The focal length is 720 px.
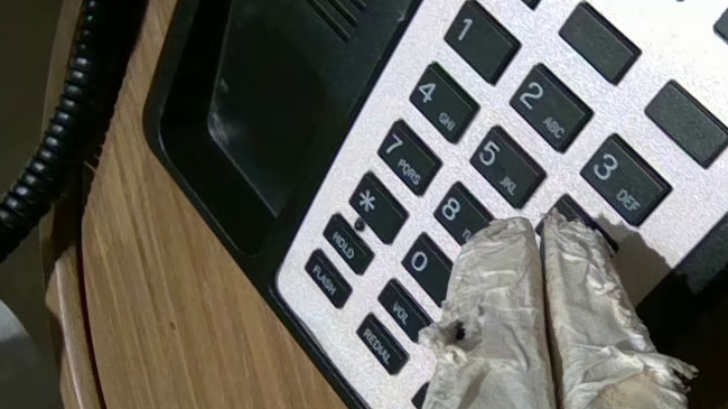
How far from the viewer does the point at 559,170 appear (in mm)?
152

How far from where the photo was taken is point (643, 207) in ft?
0.459

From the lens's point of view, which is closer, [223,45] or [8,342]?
[223,45]

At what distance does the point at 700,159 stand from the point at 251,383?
0.610 ft

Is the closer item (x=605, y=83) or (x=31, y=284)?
(x=605, y=83)

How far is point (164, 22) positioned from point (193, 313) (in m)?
0.111

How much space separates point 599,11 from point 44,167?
0.808 ft

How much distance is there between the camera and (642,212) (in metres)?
0.140

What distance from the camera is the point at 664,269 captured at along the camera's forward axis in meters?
0.138

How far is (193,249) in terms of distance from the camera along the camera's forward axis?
0.282 meters

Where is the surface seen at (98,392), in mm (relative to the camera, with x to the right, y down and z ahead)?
(-116, 84, 330)

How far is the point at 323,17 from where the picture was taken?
0.632 feet

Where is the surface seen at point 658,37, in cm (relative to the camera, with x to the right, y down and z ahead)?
(5.7, -3.3, 13.7)

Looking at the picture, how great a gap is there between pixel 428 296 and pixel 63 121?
200 mm

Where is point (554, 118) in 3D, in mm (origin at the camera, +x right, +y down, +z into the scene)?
(40, -18, 151)

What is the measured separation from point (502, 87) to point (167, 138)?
0.386 ft

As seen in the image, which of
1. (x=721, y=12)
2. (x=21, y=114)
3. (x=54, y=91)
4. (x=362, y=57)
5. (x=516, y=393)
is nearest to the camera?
(x=516, y=393)

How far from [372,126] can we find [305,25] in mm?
34

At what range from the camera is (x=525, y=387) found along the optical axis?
0.090 meters

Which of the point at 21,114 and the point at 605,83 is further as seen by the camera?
the point at 21,114

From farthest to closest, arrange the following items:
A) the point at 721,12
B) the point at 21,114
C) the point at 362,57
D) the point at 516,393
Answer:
1. the point at 21,114
2. the point at 362,57
3. the point at 721,12
4. the point at 516,393

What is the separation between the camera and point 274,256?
0.691 ft

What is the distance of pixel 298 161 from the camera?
213 mm
